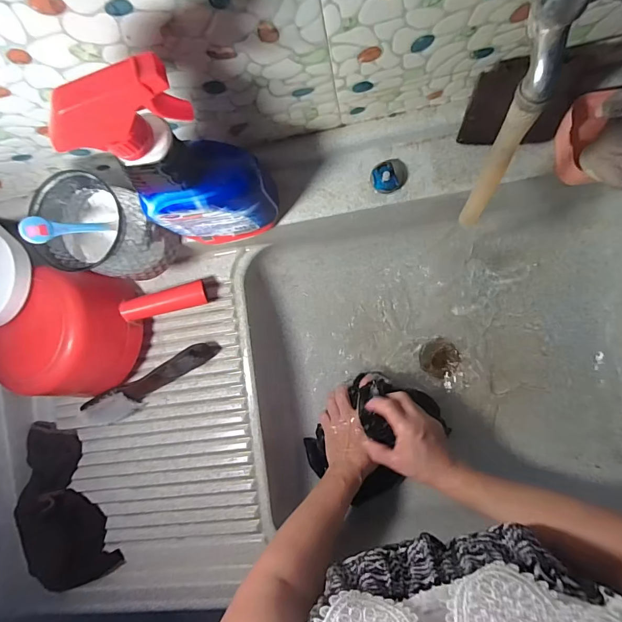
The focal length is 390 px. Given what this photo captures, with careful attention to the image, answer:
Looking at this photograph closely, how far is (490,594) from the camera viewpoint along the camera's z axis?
0.911 feet

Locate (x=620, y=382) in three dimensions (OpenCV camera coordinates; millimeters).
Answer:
(449, 103, 567)

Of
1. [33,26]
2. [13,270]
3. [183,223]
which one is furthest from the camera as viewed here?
[13,270]

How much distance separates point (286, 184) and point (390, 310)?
28.5 cm

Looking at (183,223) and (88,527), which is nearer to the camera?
(183,223)

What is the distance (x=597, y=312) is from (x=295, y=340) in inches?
18.16

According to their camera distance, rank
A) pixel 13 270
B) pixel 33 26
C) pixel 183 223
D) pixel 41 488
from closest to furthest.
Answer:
pixel 33 26, pixel 183 223, pixel 13 270, pixel 41 488

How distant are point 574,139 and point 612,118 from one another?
3.6 centimetres

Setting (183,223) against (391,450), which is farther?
(391,450)

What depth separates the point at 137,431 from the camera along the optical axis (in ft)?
1.874

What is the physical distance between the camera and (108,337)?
50.4cm

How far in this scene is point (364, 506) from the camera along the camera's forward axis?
604mm

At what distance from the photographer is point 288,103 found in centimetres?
38.2

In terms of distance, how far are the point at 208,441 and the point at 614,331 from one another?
60.7cm

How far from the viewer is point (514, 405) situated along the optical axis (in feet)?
2.037

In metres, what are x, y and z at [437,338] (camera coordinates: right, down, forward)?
(0.205, 0.044, 0.632)

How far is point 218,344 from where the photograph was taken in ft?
1.852

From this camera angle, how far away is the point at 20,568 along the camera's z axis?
21.53 inches

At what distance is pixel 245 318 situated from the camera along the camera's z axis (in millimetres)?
569

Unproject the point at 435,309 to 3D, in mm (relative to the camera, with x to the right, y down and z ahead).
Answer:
(207, -3, 651)

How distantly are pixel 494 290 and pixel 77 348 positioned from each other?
1.958 ft

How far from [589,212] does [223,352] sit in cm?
56.2

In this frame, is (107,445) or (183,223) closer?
(183,223)
